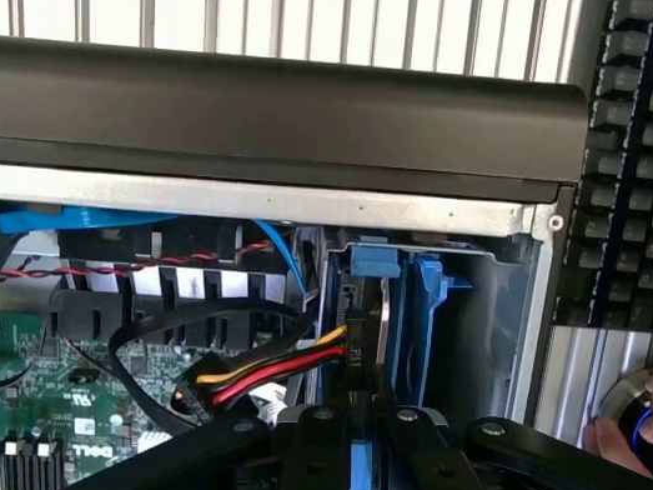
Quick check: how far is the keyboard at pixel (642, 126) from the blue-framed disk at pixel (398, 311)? 7.9 inches
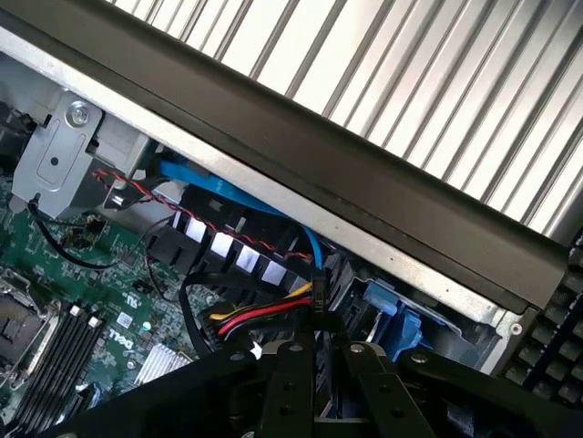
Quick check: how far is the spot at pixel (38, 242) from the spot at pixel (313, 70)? 12.4 inches
